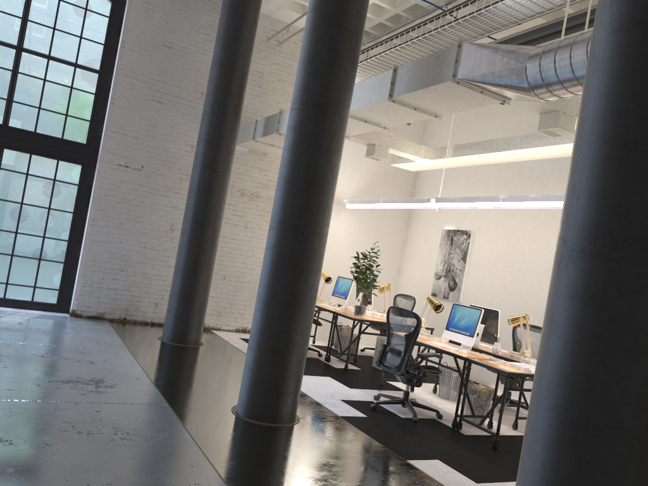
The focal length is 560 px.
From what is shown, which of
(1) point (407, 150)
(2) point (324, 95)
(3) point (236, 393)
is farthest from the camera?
(1) point (407, 150)

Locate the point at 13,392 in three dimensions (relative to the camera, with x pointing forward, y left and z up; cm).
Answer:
(436, 241, -110)

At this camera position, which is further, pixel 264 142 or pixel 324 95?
pixel 264 142

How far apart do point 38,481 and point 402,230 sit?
8446 millimetres

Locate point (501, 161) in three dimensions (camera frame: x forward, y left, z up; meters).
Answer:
(7.31, -2.31, 1.17)

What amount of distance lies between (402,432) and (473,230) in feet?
15.8

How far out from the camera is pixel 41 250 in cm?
813

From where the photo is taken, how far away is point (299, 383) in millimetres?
4870

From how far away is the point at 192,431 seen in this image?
4.19m

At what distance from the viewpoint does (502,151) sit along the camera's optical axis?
267 inches

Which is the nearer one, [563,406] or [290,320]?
[563,406]

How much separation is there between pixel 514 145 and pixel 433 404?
3.18m

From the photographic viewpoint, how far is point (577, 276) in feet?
7.03

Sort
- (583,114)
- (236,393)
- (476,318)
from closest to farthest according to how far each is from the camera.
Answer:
(583,114) → (236,393) → (476,318)

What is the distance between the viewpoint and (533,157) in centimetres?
682

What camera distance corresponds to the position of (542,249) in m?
7.91

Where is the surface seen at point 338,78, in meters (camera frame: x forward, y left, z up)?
(4.78, -0.13, 1.48)

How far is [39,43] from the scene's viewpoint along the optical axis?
26.1 feet

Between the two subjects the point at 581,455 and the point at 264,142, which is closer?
the point at 581,455

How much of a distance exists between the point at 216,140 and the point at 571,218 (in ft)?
19.5

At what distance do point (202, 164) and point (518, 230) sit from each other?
15.3ft

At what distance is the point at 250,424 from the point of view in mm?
4608

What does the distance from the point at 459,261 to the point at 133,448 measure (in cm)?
669
